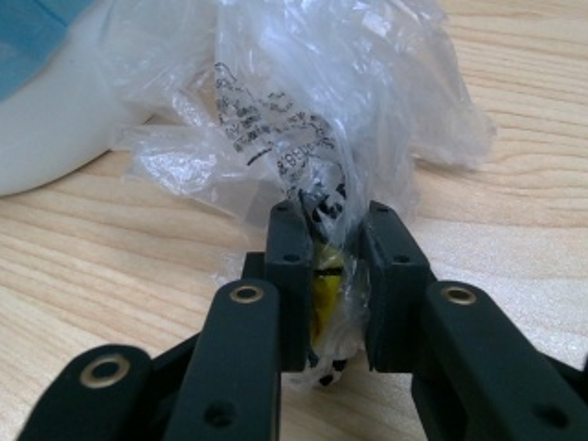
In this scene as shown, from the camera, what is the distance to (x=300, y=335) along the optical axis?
0.251 ft

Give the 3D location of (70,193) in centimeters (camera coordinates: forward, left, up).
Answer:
(13.3, 7.4, 0.9)

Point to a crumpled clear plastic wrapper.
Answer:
[304,118]

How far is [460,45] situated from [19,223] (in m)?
0.172

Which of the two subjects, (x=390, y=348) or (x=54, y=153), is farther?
(x=54, y=153)

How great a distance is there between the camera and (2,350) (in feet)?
0.355

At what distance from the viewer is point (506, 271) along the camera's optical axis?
11.0 cm

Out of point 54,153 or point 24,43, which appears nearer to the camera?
point 24,43

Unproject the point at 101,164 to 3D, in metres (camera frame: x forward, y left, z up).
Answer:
(0.136, 0.066, 0.019)

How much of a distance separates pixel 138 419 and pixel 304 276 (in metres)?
0.035

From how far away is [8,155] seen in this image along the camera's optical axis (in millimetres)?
115

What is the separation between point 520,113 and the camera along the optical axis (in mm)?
138

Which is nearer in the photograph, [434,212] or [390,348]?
[390,348]

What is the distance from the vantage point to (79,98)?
0.114m

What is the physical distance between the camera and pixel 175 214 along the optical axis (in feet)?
0.387

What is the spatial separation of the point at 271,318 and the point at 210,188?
2.14 inches

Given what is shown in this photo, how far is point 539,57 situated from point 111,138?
6.22 inches

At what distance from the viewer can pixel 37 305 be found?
4.48 inches
